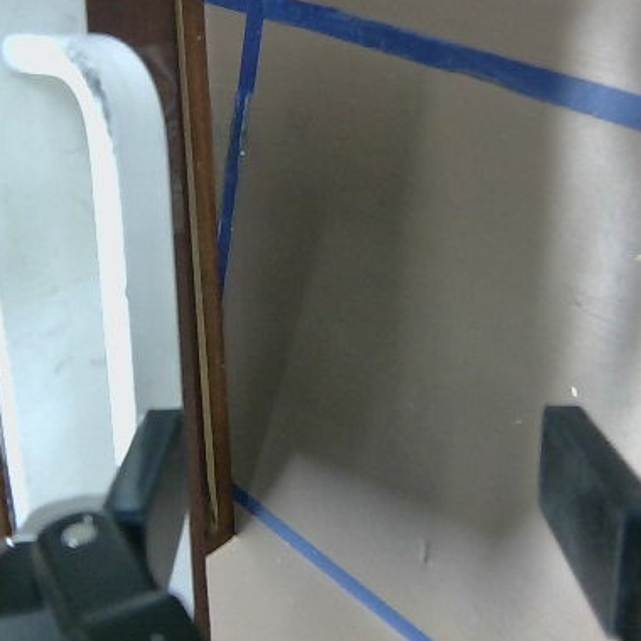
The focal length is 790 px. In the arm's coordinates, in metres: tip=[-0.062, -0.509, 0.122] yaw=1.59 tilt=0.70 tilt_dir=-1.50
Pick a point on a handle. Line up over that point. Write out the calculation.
Handle: at (64, 284)
Spot straight below the gripper: (601, 292)
Gap right in the image ≈ -0.054 m
Gap up in the image ≈ 0.029 m
Image right, in the arm's axes = (cos(yaw), sin(yaw)) = (cos(1.59), sin(1.59)) = (-0.019, 1.000)
Image up, in the arm's axes = (-sin(yaw), cos(yaw)) = (-1.000, -0.019)
Move = gap right × image right + gap up × image up = -0.054 × (-0.019, 1.000) + 0.029 × (-1.000, -0.019) = (-0.028, -0.055) m
Target = tip + move = (-0.062, -0.509) + (-0.028, -0.055) = (-0.090, -0.564) m
Length of the move = √((-0.028)² + (-0.055)²) = 0.062 m
Lined up already (within 0.02 m)? 0.062 ≥ 0.02, so no
